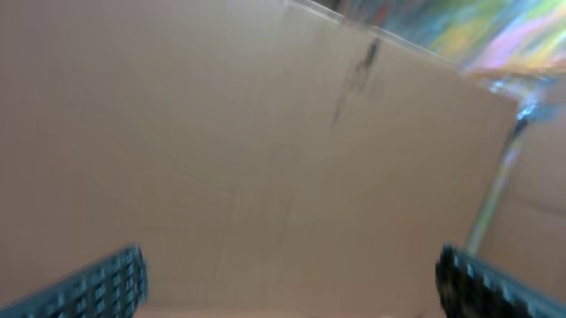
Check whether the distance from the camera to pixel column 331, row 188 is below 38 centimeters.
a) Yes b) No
b) No
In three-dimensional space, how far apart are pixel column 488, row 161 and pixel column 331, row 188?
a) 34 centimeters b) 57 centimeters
b) 57 centimeters
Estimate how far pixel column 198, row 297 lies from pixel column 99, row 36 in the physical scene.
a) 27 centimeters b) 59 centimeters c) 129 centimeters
b) 59 centimeters
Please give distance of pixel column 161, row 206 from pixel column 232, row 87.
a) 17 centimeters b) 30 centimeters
b) 30 centimeters
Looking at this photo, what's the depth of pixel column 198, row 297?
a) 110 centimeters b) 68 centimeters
b) 68 centimeters
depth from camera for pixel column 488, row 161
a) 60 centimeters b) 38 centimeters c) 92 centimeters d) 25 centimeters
c) 92 centimeters
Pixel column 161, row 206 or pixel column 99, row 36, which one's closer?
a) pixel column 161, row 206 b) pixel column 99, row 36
b) pixel column 99, row 36
